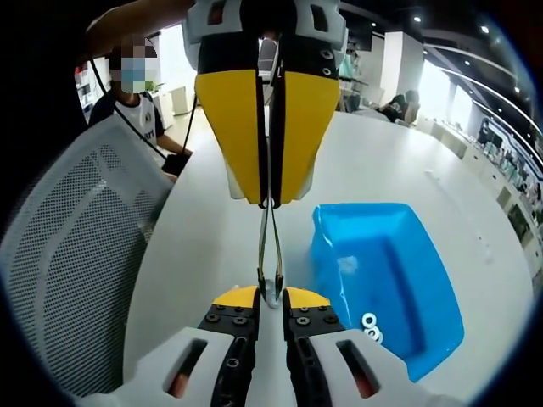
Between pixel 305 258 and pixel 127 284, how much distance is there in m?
0.216

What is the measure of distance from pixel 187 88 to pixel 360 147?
13.847 ft

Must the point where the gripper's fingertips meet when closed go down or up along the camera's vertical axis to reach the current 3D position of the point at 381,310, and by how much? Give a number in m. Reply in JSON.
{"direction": "down", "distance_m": 0.037}

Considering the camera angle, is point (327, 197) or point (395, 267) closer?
point (395, 267)

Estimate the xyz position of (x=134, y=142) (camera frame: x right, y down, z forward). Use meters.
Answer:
(-0.205, -0.095, 0.194)

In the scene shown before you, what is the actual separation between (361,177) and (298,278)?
220mm

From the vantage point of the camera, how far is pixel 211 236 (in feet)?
0.633

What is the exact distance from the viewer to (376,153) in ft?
1.222

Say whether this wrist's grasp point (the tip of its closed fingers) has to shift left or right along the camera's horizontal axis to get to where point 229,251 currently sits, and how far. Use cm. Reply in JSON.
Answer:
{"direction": "left", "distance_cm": 5.0}

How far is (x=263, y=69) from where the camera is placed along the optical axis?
2.350 ft

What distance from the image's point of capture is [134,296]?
0.127m

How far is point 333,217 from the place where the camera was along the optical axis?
160mm

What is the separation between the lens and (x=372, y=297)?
0.139 metres

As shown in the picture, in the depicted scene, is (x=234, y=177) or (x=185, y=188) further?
(x=185, y=188)

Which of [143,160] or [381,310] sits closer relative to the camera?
[381,310]

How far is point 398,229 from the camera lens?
17.2 centimetres

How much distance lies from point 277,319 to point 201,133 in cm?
263.5

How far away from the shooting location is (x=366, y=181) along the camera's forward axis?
28.2 centimetres

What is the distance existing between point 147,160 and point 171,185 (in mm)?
61

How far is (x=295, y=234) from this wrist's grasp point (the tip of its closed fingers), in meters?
0.082

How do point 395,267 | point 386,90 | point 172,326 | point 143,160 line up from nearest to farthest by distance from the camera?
point 172,326 < point 395,267 < point 143,160 < point 386,90

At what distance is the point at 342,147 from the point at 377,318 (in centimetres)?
35.6

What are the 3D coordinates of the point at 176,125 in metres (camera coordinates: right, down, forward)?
(-1.745, -1.462, 2.647)

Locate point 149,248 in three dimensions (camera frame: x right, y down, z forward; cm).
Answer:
(-14.6, 4.9, 17.2)

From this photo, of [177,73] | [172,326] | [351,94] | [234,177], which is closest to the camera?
[234,177]

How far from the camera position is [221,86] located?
0.046 m

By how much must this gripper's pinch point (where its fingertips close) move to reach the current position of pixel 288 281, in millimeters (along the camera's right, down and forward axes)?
(11, 8, 32)
